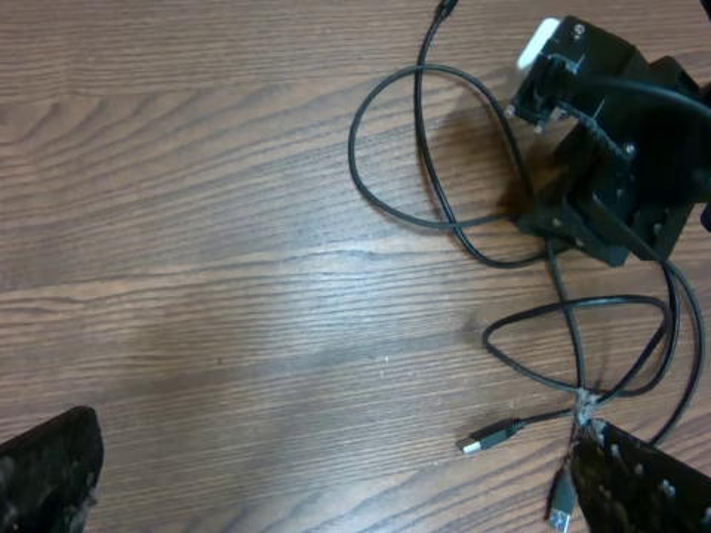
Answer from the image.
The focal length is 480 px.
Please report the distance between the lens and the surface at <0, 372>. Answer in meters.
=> 0.294 meters.
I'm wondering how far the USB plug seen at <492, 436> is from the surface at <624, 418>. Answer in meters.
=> 0.107 meters.
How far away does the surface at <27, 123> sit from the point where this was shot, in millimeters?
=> 311 millimeters.
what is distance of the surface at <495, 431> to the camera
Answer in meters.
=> 0.343 meters.
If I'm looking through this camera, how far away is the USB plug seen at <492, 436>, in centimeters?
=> 34.0 centimeters.
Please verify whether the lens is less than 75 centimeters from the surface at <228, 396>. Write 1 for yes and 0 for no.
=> 1
